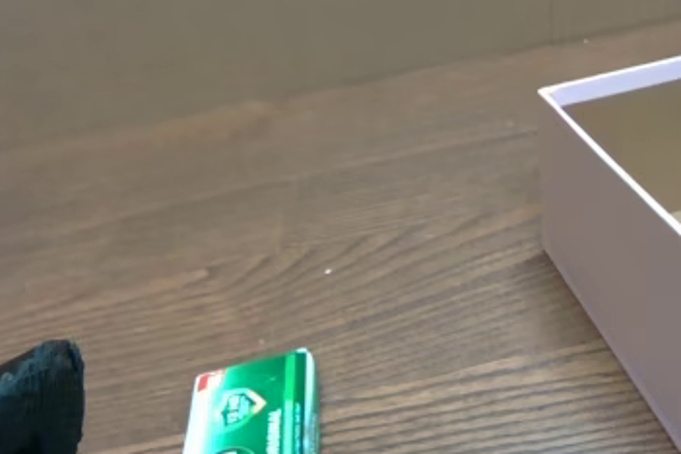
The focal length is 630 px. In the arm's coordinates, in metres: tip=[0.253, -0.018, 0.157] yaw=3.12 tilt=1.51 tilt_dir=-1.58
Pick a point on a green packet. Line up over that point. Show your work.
Green packet: at (253, 427)
Where the gripper would land: below the image
Offset right in the image ≈ -0.079 m
Offset up in the image ≈ 0.099 m
Image right, in the arm's axes = (cos(yaw), sin(yaw)) = (cos(3.12), sin(3.12)) = (-1.000, 0.022)
Image up, in the arm's axes = (-sin(yaw), cos(yaw)) = (-0.022, -1.000)
Move = offset right × image right + offset up × image up = -0.079 × (-1.000, 0.022) + 0.099 × (-0.022, -1.000) = (0.077, -0.101) m
Target = tip + move = (0.253, -0.018) + (0.077, -0.101) = (0.330, -0.119) m
Length of the move = √(0.077² + (-0.101)²) = 0.127 m
Lined up already (within 0.02 m)? 0.127 ≥ 0.02, so no
